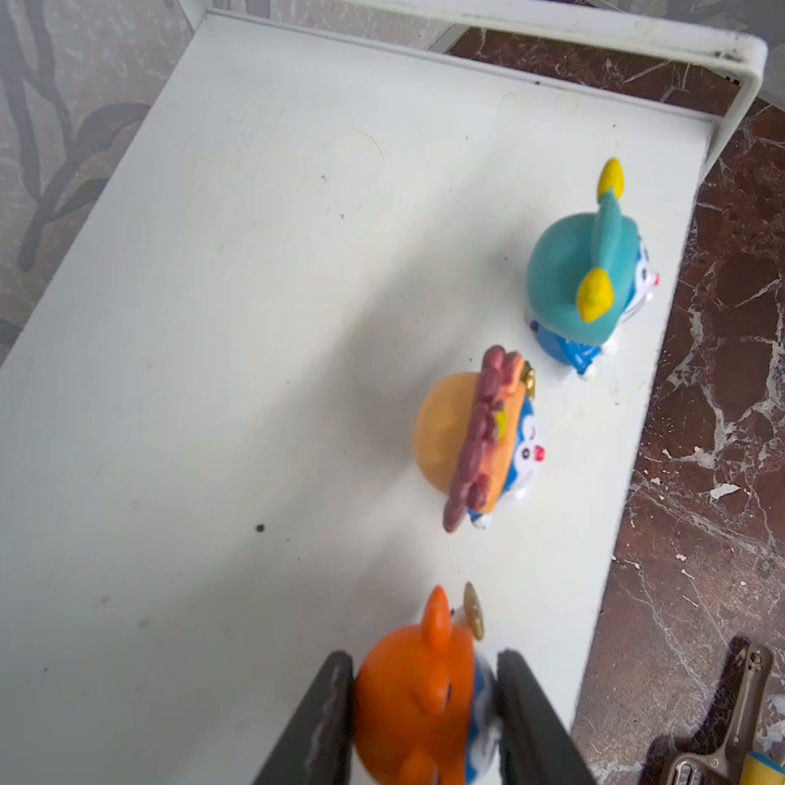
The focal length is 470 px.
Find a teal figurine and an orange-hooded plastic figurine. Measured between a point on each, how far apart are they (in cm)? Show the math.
Teal figurine: pixel (592, 277), depth ≈ 9.2 cm
Orange-hooded plastic figurine: pixel (427, 720), depth ≈ 7.8 cm
Offset across the image ≈ 8.0 cm
Depth offset = 9.2 - 7.8 = 1.4 cm
Total distance = √(offset across the image² + depth offset²) = √(8.0² + 1.4²) = 8.1 cm
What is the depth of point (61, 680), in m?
0.125
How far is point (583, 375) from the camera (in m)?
0.130
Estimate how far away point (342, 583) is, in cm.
12.6
